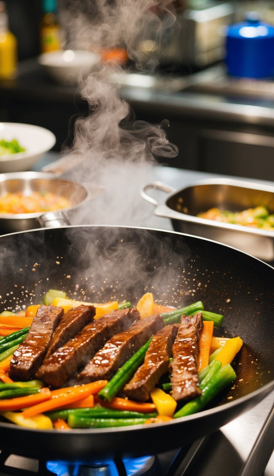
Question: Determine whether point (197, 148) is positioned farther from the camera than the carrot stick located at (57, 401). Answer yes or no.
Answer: yes

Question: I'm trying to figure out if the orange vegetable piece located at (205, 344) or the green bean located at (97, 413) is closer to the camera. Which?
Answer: the green bean

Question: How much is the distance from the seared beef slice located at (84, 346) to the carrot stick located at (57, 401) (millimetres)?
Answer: ~72 millimetres

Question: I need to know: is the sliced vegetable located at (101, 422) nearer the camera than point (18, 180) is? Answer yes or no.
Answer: yes

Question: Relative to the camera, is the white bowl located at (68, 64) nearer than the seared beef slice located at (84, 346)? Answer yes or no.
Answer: no

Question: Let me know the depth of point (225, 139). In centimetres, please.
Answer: ~173.4 centimetres

